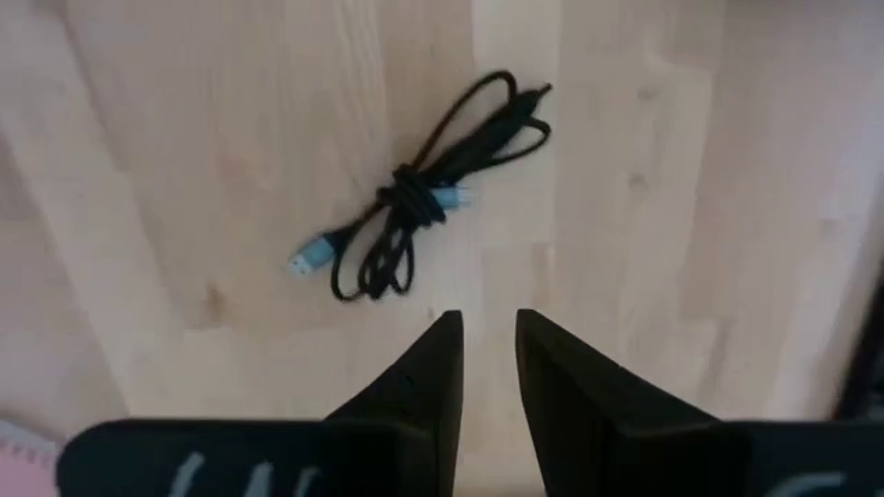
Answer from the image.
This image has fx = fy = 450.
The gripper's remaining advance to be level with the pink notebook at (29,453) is 0.12 meters.
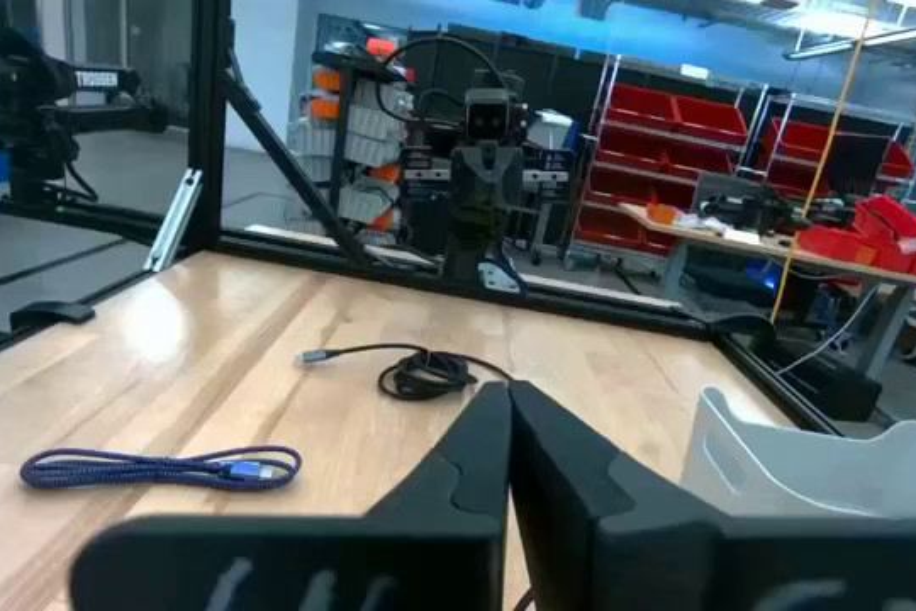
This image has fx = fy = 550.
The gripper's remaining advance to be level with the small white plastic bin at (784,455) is 0.25 meters.
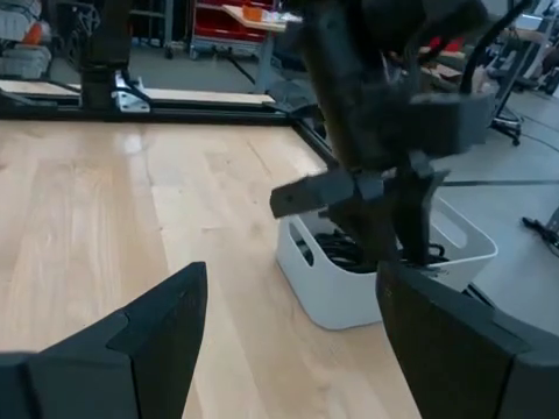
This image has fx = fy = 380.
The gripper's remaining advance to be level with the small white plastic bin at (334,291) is 0.18 meters.
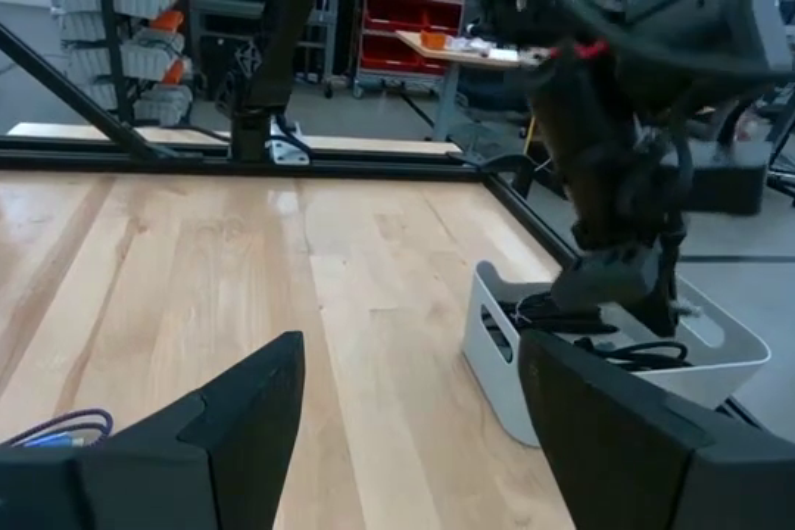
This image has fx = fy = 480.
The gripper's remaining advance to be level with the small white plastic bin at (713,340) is 0.24 meters.
